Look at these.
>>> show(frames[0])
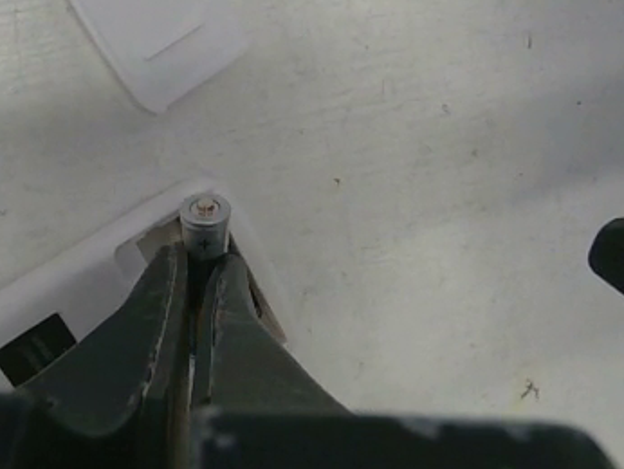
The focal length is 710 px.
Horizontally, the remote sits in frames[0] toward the left.
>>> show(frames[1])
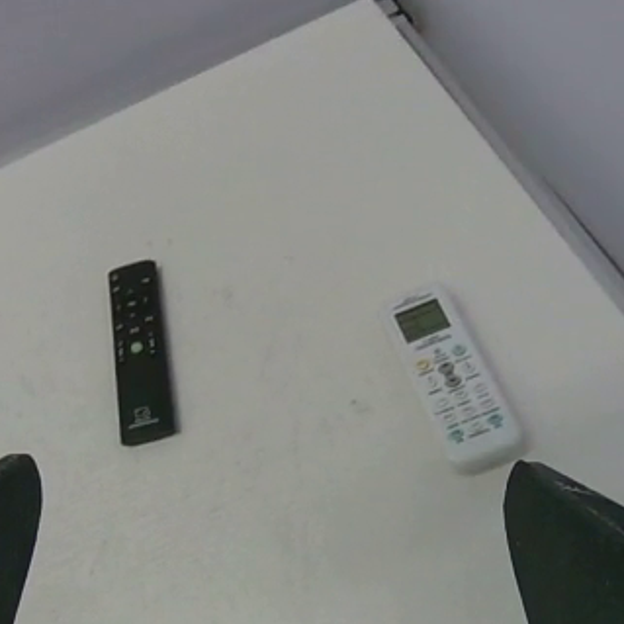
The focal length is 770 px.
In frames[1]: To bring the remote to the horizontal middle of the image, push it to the left.
